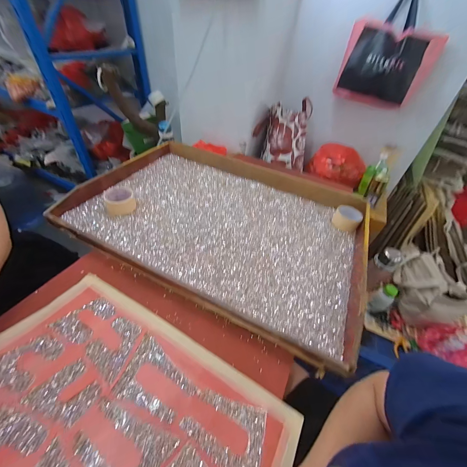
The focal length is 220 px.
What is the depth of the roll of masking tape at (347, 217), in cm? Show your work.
Opposite edges: (334, 212), (359, 224)
Actual size: about 10.0 cm
Apparent size = sqrt((359 - 334)^2 + (224 - 212)^2) = 28 px
Distance = focal length * actual size / apparent size = 220 * 10.0 / 28 = 78.6 cm
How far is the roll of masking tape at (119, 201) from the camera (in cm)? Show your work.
Opposite edges: (103, 201), (136, 201)
Actual size: about 11.0 cm
Apparent size = 136 - 103 = 33 px
Distance = focal length * actual size / apparent size = 220 * 11.0 / 33 = 73.3 cm
